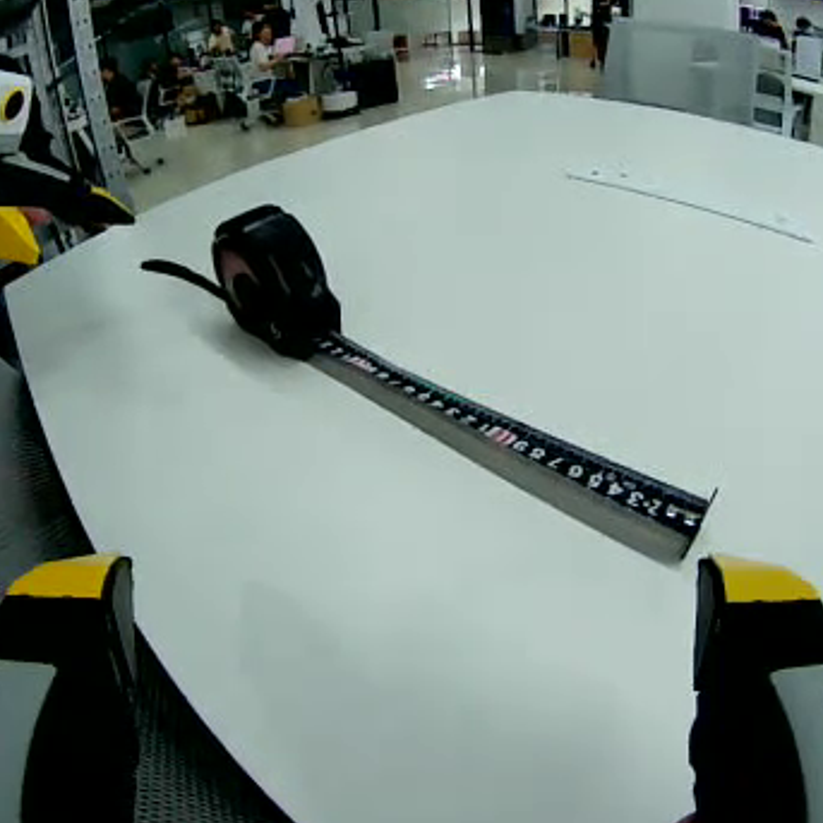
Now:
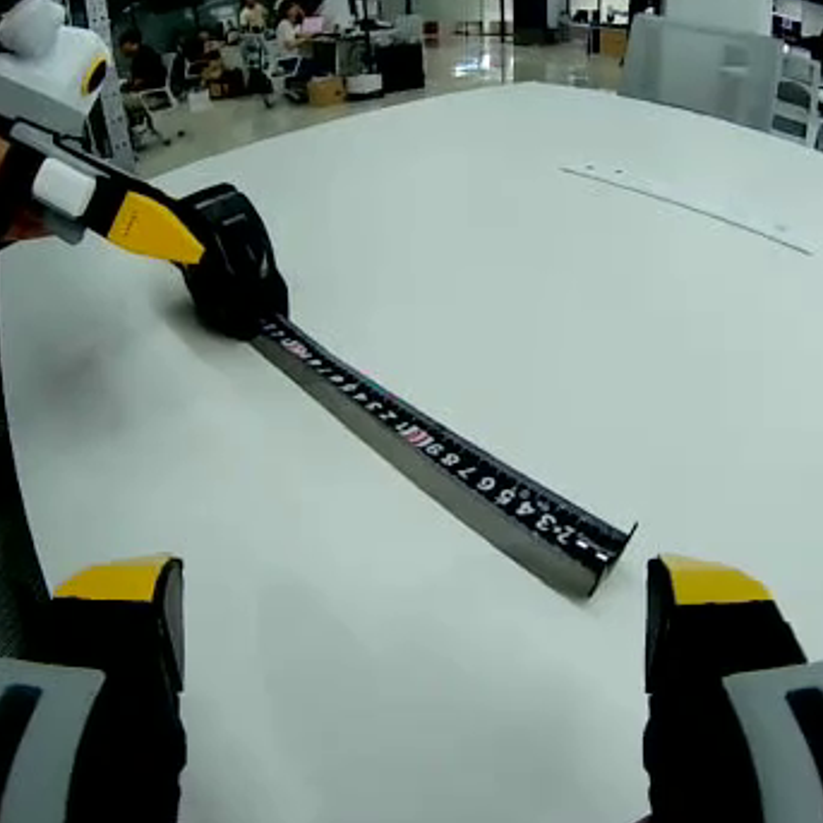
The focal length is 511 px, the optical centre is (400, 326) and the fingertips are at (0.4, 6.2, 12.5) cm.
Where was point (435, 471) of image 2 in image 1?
[524, 465]
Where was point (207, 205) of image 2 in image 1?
[255, 227]
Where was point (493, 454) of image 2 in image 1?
[576, 445]
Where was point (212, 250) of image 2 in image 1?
[264, 271]
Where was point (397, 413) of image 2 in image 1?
[476, 417]
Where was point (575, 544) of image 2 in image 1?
[664, 515]
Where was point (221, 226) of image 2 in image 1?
[273, 247]
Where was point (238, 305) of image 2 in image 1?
[290, 326]
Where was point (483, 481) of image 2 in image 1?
[572, 469]
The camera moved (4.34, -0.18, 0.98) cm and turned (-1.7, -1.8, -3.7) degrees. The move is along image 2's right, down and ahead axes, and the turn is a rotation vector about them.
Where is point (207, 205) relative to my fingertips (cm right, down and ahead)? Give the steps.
In image 1: (255, 227)
Lens distortion: too large to triangulate
Estimated depth ≈ 28.6 cm
Right of the camera ≈ -11.6 cm
Down from the camera ≈ -7.3 cm
Offset = (right, down, depth) - fingertips = (-11.6, -7.3, 28.6) - (0.4, 6.2, 12.5) = (-12.0, -13.5, 16.1) cm
Is that point where the fingertips would close? no
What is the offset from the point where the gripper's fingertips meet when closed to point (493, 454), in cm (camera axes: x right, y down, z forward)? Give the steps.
In image 1: (576, 445)
Lens distortion: too large to triangulate
Estimated depth ≈ 20.8 cm
Right of the camera ≈ 3.9 cm
Down from the camera ≈ 5.4 cm
Offset = (right, down, depth) - fingertips = (3.9, 5.4, 20.8) - (0.4, 6.2, 12.5) = (3.5, -0.8, 8.3) cm
Is that point where the fingertips would close? no
